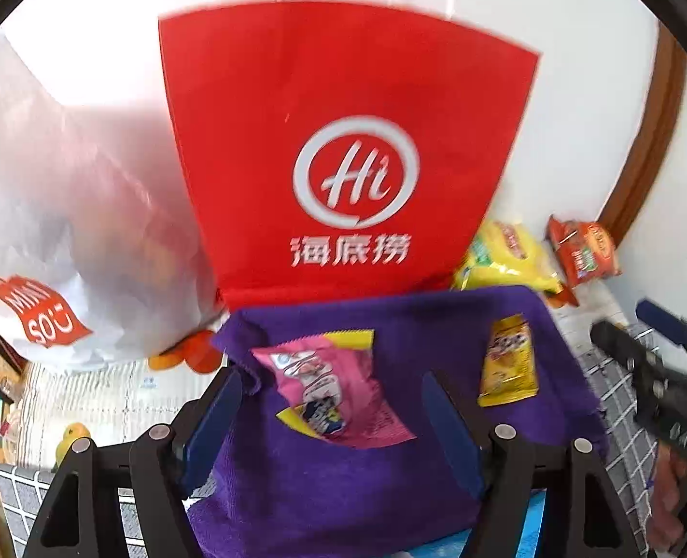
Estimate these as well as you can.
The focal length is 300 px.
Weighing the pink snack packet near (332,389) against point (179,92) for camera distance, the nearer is point (179,92).
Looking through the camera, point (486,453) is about six centimetres away.
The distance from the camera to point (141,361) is twenty-four centimetres.
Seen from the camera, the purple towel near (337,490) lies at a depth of eighteen centimetres.
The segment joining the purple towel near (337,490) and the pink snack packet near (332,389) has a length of nine centimetres.
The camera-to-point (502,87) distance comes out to fourteen centimetres.
